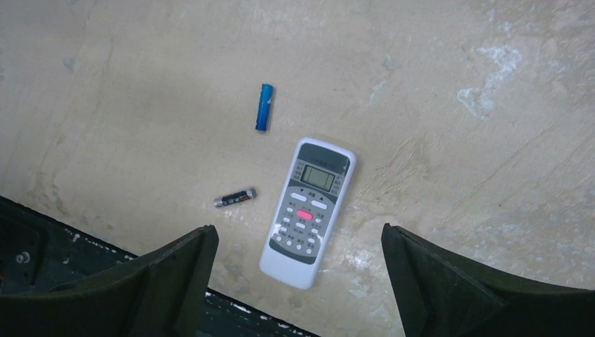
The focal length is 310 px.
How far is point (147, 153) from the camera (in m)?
0.320
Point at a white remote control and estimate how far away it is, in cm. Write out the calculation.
Pixel: (323, 163)
Edges: (282, 280), (330, 144)
Size in the image = √((330 − 282)² + (280 − 144)²) = 144 px
Actual size ≈ 13.1 cm
Depth = focal length × actual size ÷ size in the image = 310 × 13.1 ÷ 144 = 28.2 cm
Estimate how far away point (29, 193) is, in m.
0.362
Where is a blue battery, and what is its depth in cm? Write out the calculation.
Pixel: (267, 88)
Edges: (260, 130), (268, 84)
Size in the image = √((268 − 260)² + (130 − 84)²) = 47 px
Actual size ≈ 4.3 cm
Depth = focal length × actual size ÷ size in the image = 310 × 4.3 ÷ 47 = 28.4 cm
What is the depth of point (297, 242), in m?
0.271
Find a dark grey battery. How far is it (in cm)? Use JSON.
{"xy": [246, 194], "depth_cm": 29.0}
